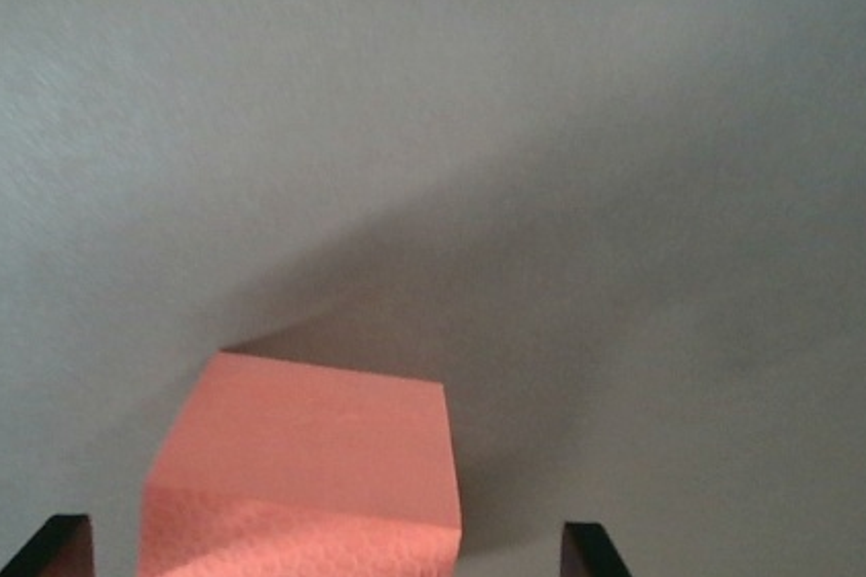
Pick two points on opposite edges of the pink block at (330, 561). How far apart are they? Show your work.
Real span ≈ 5.8 cm
Edges: (143, 538), (450, 576)
Span in pixels = √((450 − 143)² + (576 − 538)²) = 309 px
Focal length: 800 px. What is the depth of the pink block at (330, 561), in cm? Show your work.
Distance = focal length × real span / span in pixels = 800 × 5.8 / 309 = 15.0 cm
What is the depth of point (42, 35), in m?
0.180
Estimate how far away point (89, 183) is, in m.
0.190
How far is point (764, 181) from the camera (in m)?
0.189
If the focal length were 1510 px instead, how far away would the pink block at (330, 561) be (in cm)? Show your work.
Distance = focal length × real span / span in pixels = 1510 × 5.8 / 309 = 28.3 cm
